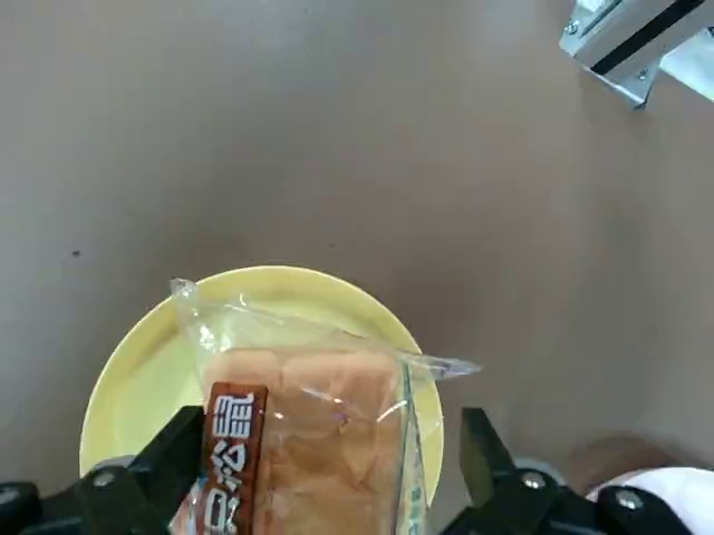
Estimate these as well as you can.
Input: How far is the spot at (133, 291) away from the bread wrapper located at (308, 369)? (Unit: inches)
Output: approx. 5.6in
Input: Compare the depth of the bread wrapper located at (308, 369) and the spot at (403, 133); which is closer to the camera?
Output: the bread wrapper located at (308, 369)
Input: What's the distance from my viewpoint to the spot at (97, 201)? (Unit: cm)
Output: approx. 23.8cm
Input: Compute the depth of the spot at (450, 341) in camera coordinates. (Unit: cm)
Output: approx. 26.4cm
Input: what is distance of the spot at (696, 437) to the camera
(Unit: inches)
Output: approx. 11.3in
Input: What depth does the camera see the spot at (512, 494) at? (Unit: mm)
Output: approx. 91mm
